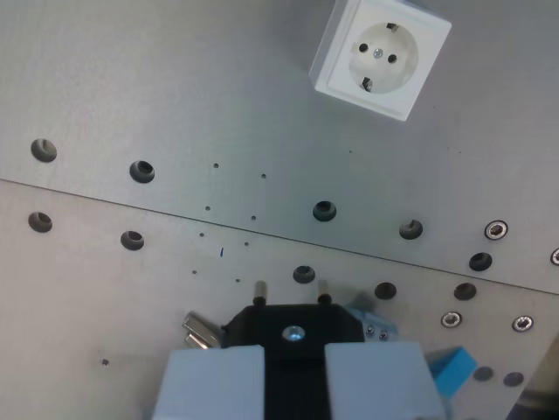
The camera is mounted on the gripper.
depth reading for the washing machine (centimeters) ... no washing machine in view
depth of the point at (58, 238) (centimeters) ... 43
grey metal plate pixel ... (175, 96)
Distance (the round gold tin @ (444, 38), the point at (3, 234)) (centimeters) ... not in view
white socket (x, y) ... (381, 57)
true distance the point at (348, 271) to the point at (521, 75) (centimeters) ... 19
